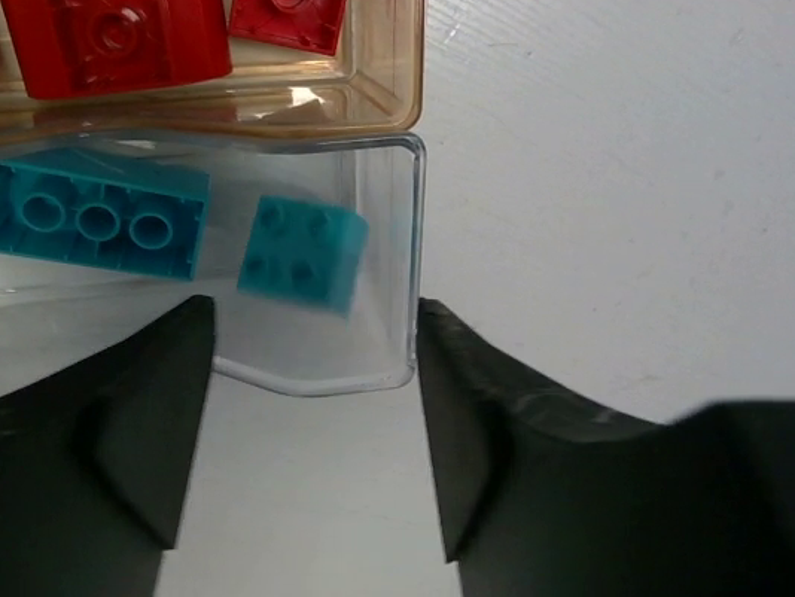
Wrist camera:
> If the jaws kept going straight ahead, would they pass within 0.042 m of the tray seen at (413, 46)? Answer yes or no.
No
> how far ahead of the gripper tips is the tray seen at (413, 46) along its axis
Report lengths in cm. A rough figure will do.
About 4 cm.
